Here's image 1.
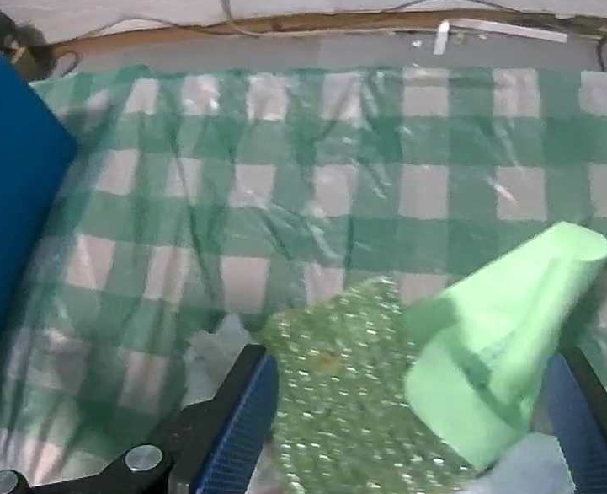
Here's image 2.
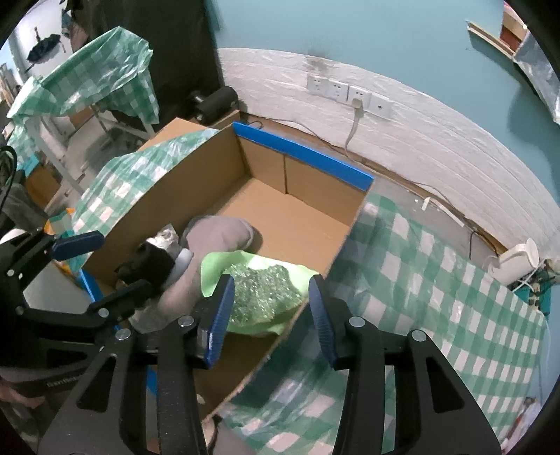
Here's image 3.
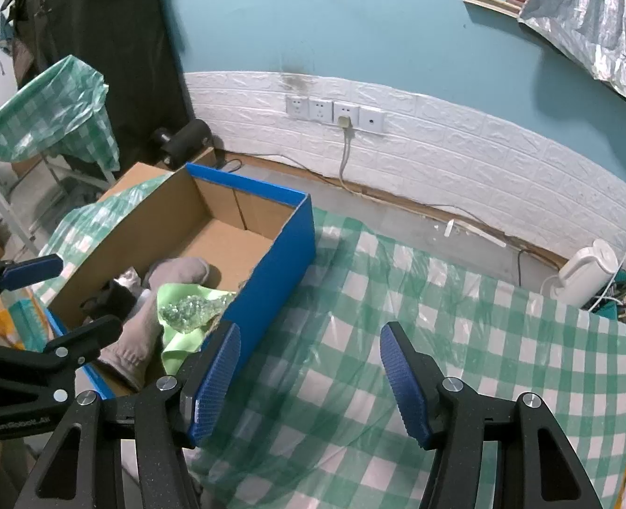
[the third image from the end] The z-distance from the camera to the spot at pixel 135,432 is 28.0 cm.
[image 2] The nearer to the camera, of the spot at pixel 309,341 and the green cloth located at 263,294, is the green cloth located at 263,294.
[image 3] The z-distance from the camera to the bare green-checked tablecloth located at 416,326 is 34.1 cm.
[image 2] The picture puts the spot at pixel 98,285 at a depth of 20.3 cm.
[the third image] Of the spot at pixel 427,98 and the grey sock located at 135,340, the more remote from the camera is the spot at pixel 427,98.
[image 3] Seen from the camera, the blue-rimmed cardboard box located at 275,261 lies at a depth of 29.8 cm.
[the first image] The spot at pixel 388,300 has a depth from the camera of 23.0 cm.
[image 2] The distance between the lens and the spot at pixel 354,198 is 25.6 cm.
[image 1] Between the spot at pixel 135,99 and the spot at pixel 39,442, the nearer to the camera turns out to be the spot at pixel 39,442.
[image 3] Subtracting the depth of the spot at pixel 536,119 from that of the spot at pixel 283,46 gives 19.3 cm.
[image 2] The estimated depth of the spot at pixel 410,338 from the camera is 6.2 cm.
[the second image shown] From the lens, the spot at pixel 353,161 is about 86.9 cm away.
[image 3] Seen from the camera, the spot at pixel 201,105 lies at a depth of 104.1 cm.
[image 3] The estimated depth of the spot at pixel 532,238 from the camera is 78.4 cm.
